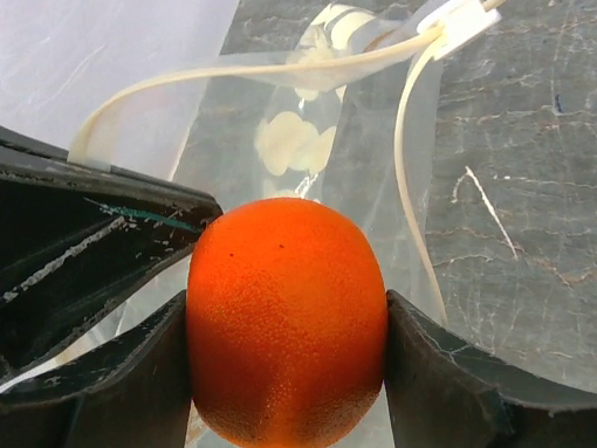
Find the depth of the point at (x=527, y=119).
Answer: 27.7 cm
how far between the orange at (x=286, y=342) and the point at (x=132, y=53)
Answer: 54.0 cm
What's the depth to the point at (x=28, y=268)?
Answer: 12.5 cm
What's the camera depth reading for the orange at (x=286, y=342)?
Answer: 10.9 cm
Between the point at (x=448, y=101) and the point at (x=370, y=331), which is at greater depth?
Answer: the point at (x=448, y=101)
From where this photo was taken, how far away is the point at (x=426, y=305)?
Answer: 29.3 cm
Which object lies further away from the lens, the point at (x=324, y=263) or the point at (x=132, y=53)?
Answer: the point at (x=132, y=53)
